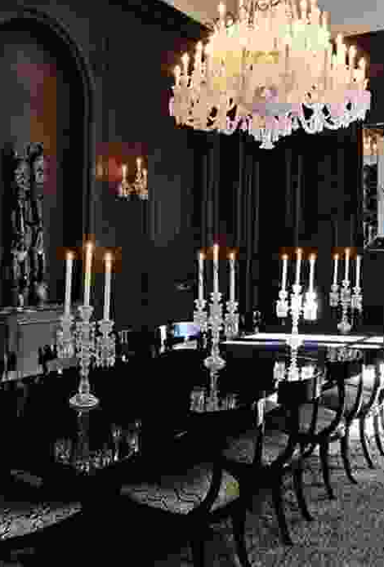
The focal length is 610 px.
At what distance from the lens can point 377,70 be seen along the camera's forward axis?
7.30 metres

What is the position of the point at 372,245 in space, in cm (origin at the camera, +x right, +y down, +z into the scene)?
(216, -46, 731)

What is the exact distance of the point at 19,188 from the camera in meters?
4.93

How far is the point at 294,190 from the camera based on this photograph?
7.81m

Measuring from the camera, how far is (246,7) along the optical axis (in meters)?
4.31

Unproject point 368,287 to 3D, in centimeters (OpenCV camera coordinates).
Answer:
(211, 4, 734)

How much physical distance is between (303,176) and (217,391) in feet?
18.2

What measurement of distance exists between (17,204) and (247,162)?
12.6 feet

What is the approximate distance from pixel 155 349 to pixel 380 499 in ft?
5.05

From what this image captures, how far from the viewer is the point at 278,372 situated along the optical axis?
314cm

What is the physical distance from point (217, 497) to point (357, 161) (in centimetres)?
593

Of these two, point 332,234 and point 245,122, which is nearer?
point 245,122

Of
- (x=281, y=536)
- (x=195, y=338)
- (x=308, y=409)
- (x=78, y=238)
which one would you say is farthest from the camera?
(x=78, y=238)

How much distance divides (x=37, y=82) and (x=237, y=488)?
4306 mm

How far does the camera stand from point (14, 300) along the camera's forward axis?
491 centimetres

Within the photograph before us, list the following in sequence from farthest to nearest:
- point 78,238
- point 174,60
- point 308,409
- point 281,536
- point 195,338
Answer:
point 174,60, point 78,238, point 195,338, point 308,409, point 281,536

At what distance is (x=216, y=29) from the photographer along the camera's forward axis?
4.44m

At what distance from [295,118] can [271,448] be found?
8.76 ft

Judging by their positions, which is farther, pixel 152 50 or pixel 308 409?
pixel 152 50

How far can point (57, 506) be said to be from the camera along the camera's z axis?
219cm

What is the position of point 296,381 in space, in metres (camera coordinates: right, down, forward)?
(0.44, 0.41, 2.60)

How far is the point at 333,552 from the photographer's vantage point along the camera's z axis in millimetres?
2733

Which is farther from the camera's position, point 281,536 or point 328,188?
point 328,188
